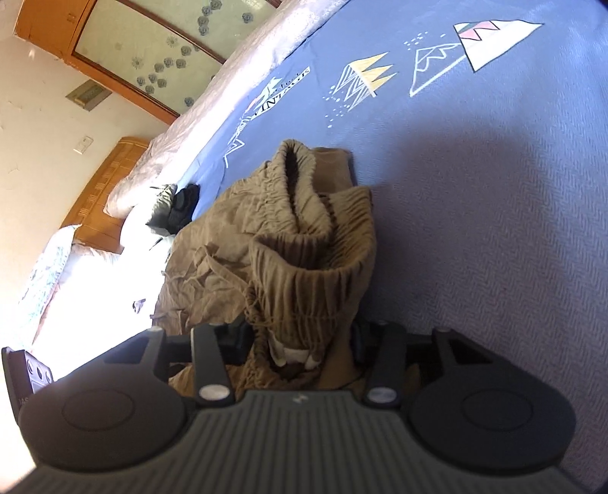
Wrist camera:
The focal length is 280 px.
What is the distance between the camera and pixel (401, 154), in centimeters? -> Close to 19.4 centimeters.
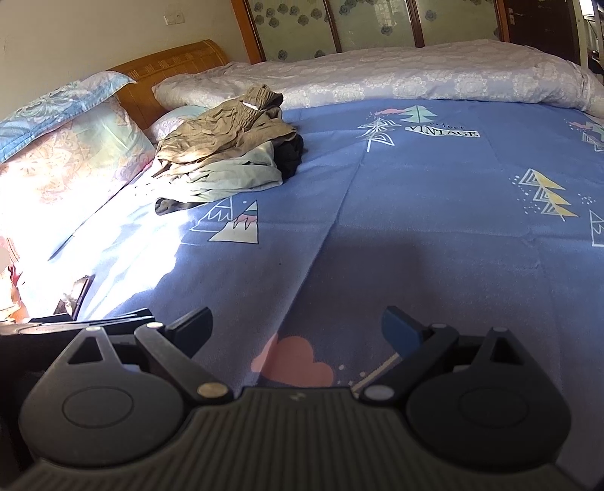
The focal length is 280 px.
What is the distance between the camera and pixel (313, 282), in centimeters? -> Close to 28.9 centimeters.
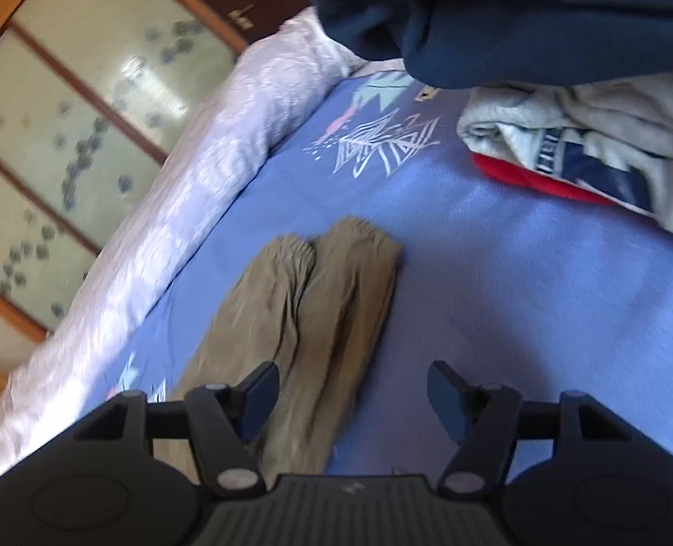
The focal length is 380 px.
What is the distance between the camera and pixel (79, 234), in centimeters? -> Close to 189.3 centimeters.
